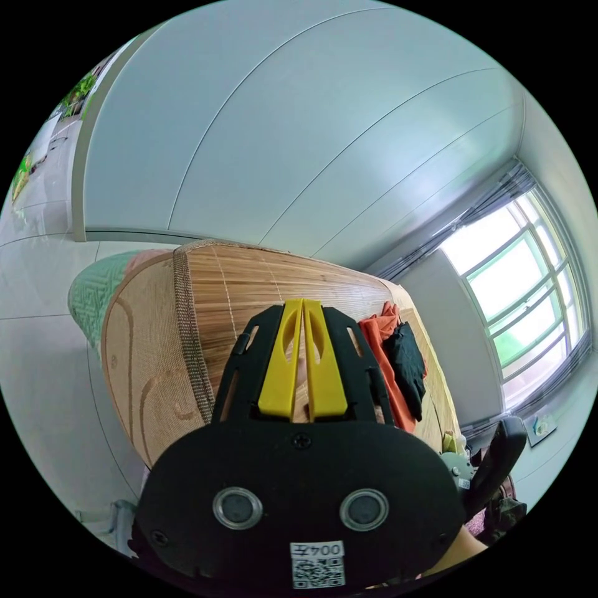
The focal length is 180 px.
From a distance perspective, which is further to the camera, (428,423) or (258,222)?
(258,222)

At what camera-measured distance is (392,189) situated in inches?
40.04

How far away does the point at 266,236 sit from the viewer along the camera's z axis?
107.6 cm

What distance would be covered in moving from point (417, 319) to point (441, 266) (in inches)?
46.39

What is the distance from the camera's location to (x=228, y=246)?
0.213 meters

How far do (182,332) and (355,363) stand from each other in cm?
13.0

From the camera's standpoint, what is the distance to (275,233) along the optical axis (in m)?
1.081

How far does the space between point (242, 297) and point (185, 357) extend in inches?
3.21

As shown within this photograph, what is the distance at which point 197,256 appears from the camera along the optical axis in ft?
0.540

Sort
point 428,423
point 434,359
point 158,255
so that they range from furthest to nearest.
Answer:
point 434,359
point 428,423
point 158,255

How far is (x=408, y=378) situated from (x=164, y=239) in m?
1.148

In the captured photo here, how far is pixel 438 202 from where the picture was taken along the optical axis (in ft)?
4.327

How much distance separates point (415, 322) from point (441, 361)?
1.274 meters

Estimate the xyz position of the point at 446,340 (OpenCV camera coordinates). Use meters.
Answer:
(1.719, 0.422, 1.609)

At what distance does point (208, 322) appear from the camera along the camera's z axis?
0.466 ft

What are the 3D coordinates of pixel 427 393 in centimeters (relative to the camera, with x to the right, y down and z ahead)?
(50.8, 35.6, 54.2)

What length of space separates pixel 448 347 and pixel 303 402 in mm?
2265

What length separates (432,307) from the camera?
5.779 feet

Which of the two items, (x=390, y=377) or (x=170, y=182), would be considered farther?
(x=170, y=182)

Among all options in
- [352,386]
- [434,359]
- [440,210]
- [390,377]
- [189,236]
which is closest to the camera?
[352,386]

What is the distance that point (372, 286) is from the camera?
531 mm

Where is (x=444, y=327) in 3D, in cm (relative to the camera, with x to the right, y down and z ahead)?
(169.6, 27.0, 164.6)

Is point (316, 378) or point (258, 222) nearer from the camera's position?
point (316, 378)
